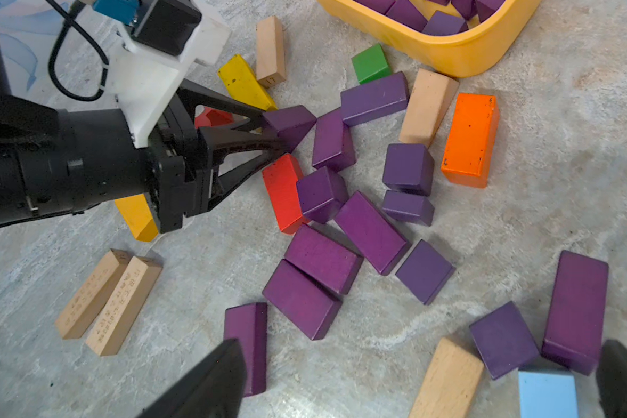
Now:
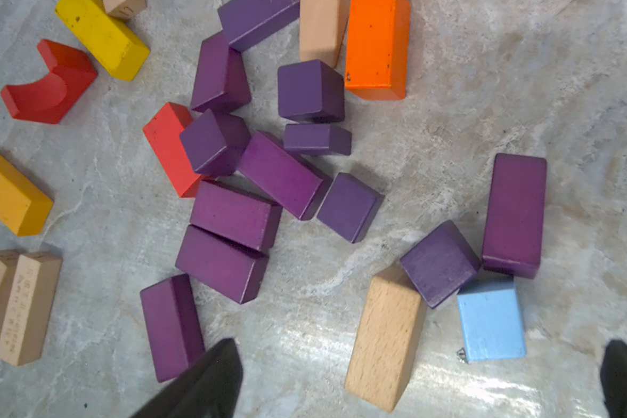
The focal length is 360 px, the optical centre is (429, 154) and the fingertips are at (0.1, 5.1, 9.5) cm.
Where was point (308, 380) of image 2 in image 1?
out of view
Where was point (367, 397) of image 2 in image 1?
out of view
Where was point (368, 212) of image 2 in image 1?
[442, 279]
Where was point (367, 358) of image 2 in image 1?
[425, 416]
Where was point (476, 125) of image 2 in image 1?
[546, 221]
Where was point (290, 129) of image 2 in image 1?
[389, 195]
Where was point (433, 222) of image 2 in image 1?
[497, 301]
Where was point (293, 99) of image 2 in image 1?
[396, 171]
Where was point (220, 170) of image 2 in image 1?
[318, 217]
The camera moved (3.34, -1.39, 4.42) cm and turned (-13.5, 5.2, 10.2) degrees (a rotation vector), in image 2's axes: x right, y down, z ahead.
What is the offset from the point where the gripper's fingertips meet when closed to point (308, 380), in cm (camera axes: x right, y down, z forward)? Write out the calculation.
Match in image 1: out of view, so can't triangulate
Depth by eye ≈ 24.4 cm
Right of the camera ≈ -8.2 cm
Down from the camera ≈ 14.3 cm
Offset = (right, down, depth) - fingertips = (-8.2, 14.3, 24.4) - (0.1, 5.1, 9.5) = (-8.3, 9.2, 14.9) cm
Between the fingers? no
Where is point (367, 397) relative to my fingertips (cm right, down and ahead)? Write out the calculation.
Match in image 1: out of view, so can't triangulate
Depth by eye ≈ 20.4 cm
Right of the camera ≈ -3.5 cm
Down from the camera ≈ 12.9 cm
Offset = (right, down, depth) - fingertips = (-3.5, 12.9, 20.4) - (0.1, 5.1, 9.5) = (-3.6, 7.8, 10.9) cm
Between the fingers? no
